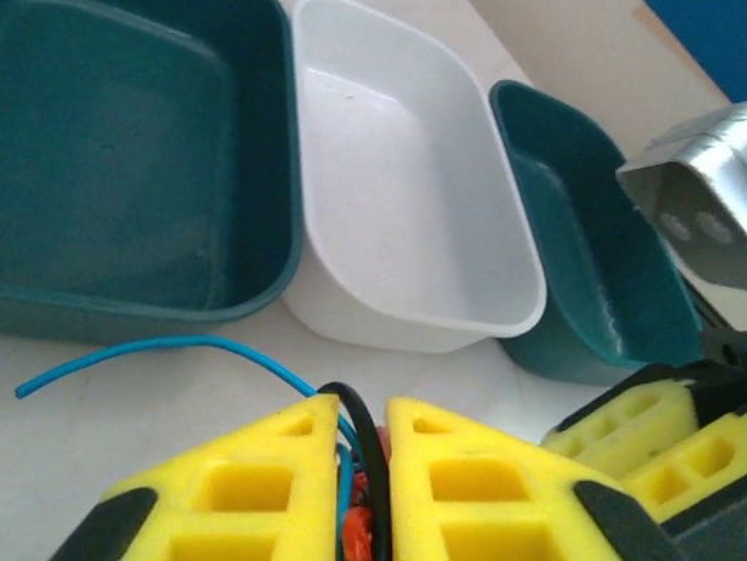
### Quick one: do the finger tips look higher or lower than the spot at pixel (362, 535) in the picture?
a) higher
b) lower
a

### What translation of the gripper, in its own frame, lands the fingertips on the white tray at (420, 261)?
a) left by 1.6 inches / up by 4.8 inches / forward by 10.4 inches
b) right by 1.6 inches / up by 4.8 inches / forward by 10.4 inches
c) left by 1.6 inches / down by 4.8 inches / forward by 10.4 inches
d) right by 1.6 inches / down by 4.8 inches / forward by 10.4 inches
d

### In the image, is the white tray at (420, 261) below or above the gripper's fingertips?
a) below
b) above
b

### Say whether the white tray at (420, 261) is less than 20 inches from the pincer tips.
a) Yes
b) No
a

